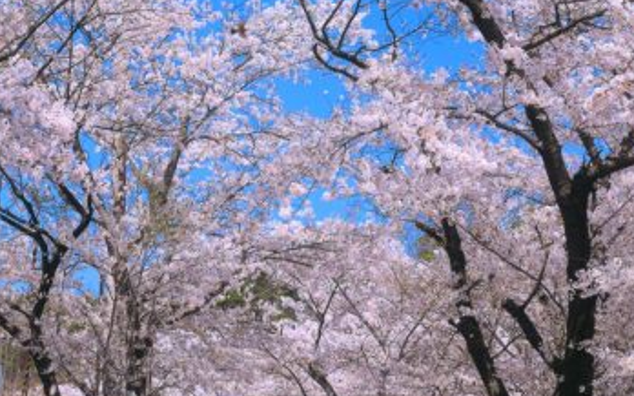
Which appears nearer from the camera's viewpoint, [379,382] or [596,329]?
[596,329]

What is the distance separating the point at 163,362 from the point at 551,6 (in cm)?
555

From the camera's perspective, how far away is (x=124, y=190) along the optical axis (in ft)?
33.7

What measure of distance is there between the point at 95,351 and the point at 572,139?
5.19m

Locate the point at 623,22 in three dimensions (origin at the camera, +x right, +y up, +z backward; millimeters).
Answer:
(1426, 813, -4590)

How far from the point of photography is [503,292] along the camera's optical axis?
26.3 ft

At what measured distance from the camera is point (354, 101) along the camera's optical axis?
28.9 feet

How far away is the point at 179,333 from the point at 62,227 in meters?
2.23

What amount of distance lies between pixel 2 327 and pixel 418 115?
15.8 feet

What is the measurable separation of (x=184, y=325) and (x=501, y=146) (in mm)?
3765

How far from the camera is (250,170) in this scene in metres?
10.8

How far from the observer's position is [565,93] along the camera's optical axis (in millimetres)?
7119

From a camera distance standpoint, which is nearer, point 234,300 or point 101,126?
point 101,126

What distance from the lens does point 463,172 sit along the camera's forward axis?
22.5 ft

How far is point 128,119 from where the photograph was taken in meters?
10.8

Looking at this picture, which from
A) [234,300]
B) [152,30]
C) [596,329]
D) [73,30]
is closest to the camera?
[596,329]

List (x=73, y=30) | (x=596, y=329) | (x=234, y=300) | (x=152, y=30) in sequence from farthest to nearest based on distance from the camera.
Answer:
(x=234, y=300), (x=152, y=30), (x=73, y=30), (x=596, y=329)

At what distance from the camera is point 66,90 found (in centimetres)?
950

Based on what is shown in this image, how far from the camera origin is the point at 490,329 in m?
8.94

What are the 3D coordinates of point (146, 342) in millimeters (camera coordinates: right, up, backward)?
(-1615, -1362, -9523)

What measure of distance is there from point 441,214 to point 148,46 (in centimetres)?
515

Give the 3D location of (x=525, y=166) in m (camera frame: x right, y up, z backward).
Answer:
(1.88, 0.28, -8.97)

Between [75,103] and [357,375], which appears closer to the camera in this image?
[75,103]
